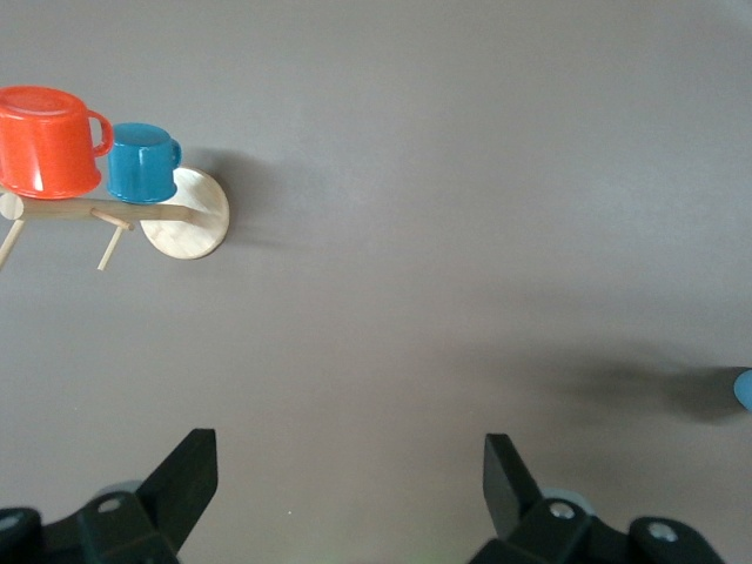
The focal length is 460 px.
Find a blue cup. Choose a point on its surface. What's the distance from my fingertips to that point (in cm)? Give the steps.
Where the fingertips would meet: pixel (351, 459), depth ≈ 16.4 cm
Blue cup: pixel (145, 155), depth ≈ 49.5 cm
Forward = object depth - fingertip depth = 49.5 - 16.4 = 33.1 cm
Right of the fingertips ≈ -24.6 cm
Down from the fingertips ≈ -20.6 cm
Distance = √(forward² + right² + down²) = √(33.1² + (-24.6)² + (-20.6)²) = 46.1 cm
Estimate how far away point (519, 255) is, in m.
0.63
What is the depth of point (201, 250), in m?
0.65
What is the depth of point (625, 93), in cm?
59.0
